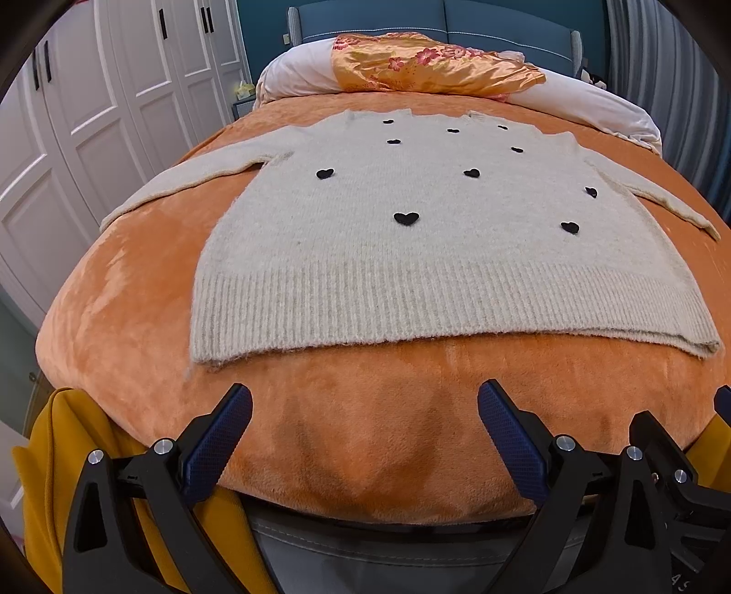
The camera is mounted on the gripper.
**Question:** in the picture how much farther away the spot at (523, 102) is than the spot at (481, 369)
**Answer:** 50.0cm

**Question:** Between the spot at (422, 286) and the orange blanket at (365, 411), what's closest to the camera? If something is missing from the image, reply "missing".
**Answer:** the orange blanket at (365, 411)

